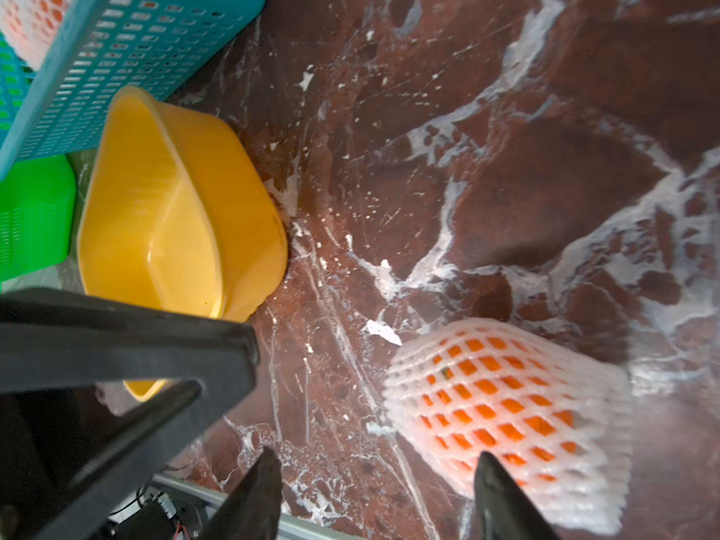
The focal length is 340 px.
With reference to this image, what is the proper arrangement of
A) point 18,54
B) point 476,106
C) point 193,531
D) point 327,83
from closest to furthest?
point 476,106 → point 327,83 → point 18,54 → point 193,531

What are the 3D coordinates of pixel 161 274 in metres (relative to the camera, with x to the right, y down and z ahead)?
(-0.206, 0.004, 0.370)

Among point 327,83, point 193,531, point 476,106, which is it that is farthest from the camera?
point 193,531

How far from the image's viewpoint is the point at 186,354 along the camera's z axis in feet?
0.340

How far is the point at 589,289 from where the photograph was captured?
0.485ft

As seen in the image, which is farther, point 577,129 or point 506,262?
point 506,262

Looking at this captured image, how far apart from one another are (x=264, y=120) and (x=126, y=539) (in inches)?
20.67

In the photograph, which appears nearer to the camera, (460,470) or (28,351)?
(28,351)

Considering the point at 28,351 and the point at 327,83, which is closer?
the point at 28,351

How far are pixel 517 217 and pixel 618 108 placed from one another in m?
0.054

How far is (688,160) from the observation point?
12.1 cm

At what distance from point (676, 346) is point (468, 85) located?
137 millimetres

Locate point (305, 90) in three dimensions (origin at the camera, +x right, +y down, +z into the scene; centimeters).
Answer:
(-3.4, -10.8, 22.4)

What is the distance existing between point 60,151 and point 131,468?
36.0 cm

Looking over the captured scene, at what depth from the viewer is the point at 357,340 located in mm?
238

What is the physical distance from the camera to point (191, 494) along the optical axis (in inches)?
18.44

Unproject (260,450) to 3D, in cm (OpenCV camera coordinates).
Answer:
(-9.6, 16.4, 34.2)

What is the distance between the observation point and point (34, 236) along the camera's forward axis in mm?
506

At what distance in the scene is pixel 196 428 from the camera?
0.352 ft

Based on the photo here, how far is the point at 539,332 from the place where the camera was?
16.4 cm

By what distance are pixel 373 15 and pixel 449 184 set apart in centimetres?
9.5

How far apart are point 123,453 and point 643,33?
0.217m

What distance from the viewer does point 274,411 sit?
0.315 meters
